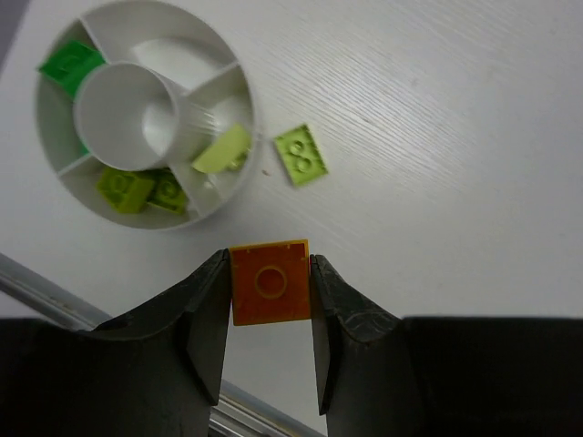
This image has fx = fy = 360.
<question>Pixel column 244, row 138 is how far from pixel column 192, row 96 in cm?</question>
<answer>4.8</answer>
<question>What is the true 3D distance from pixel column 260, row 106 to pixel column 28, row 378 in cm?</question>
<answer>30.5</answer>
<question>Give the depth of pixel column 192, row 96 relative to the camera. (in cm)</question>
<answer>23.4</answer>
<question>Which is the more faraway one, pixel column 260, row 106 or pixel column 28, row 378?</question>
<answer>pixel column 260, row 106</answer>
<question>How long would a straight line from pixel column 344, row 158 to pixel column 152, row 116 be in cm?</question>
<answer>16.9</answer>
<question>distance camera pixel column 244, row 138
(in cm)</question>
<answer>26.4</answer>
